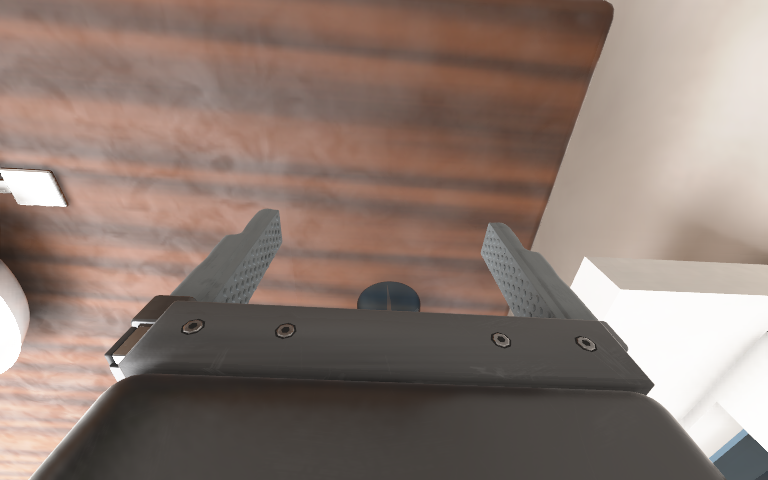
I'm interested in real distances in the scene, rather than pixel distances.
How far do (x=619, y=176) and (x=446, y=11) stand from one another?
480 mm

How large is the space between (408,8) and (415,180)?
12.9 centimetres

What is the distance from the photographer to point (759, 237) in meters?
0.331

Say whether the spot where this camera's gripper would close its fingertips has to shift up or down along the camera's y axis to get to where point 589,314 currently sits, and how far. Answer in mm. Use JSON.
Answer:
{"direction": "down", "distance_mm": 29}

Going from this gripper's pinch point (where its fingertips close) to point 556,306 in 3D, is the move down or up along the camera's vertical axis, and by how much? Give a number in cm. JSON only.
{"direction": "down", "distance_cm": 2.7}

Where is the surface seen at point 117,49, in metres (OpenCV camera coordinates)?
(-0.202, -0.145, 0.228)

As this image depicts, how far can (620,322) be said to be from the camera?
265 mm

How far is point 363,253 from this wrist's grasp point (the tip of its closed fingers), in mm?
160

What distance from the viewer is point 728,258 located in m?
0.359

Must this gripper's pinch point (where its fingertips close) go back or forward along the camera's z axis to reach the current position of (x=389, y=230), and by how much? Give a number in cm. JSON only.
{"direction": "forward", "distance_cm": 14.4}

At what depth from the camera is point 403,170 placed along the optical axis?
277mm

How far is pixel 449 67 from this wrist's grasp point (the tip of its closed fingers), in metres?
0.159

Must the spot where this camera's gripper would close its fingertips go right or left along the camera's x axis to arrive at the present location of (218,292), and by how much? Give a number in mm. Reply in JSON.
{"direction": "left", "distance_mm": 54}

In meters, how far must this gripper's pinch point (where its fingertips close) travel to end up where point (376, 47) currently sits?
0.157

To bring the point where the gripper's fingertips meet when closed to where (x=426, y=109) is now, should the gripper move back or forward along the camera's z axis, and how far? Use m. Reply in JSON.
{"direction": "forward", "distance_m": 0.088}

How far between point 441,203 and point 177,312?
251 mm

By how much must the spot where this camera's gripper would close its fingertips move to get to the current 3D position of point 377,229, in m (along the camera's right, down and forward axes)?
(-0.007, -0.006, 0.144)

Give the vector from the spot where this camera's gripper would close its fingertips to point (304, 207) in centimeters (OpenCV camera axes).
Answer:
(-7.8, -2.8, 13.1)

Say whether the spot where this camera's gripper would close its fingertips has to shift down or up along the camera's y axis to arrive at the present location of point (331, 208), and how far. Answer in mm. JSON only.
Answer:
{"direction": "up", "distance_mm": 27}

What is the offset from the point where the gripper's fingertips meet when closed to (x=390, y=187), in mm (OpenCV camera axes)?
(6, -45, 121)
